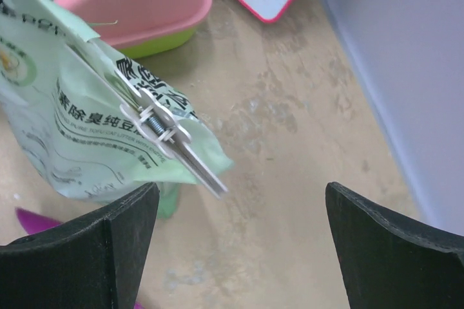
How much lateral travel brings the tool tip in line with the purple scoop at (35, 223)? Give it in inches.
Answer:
9.5 inches left
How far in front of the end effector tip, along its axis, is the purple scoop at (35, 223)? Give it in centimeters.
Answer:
Around 6.0 centimeters
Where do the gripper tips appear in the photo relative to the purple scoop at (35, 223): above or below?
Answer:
Above
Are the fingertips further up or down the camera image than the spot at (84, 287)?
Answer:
Up
